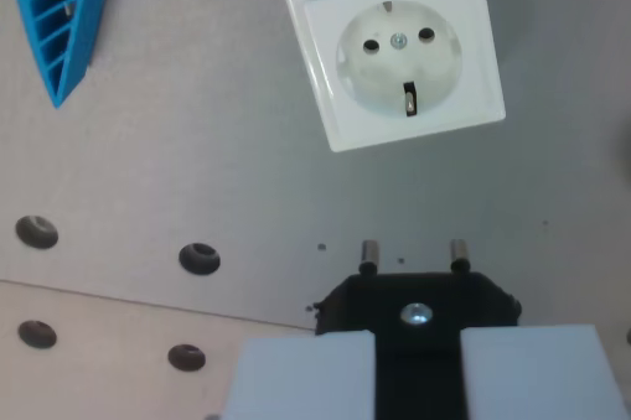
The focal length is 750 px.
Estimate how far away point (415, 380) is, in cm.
10.8
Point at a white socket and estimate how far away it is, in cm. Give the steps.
Location: (387, 0)
Endpoints: (302, 48), (488, 11)
Size in pixels = √((488 - 302)² + (48 - 11)²) = 190 px
Real size ≈ 5.9 cm
Distance = focal length · real size / size in pixels = 750 · 5.9 / 190 = 23.3 cm
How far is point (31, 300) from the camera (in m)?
0.351
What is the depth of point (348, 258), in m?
0.338
